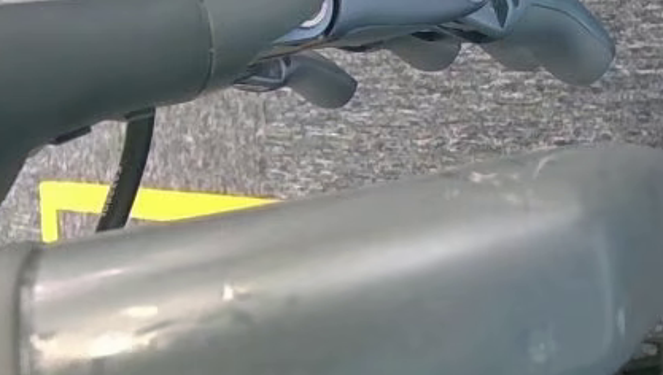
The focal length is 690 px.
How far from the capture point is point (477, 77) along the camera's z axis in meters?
0.404

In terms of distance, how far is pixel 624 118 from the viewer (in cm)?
35.0

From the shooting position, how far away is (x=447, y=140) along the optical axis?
1.381 ft

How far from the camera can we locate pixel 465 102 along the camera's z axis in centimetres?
41.2

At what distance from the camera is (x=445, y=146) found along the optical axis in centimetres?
42.2
